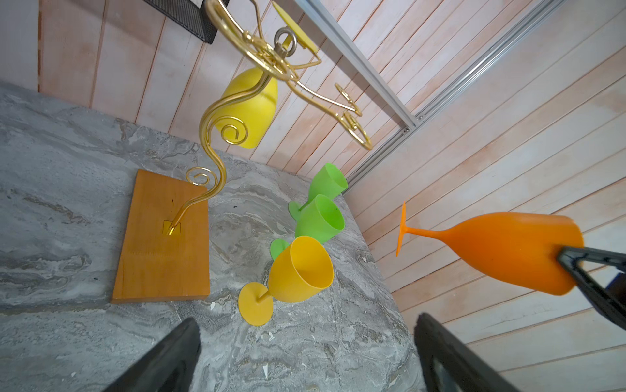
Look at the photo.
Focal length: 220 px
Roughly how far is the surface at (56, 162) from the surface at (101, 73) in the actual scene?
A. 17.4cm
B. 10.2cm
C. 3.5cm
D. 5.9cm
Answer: A
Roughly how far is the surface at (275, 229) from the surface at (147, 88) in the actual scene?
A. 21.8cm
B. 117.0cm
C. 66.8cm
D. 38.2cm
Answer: D
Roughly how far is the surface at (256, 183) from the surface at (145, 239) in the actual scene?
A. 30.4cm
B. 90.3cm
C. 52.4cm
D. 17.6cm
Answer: A
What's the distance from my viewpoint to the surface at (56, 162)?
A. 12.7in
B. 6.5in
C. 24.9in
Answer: A
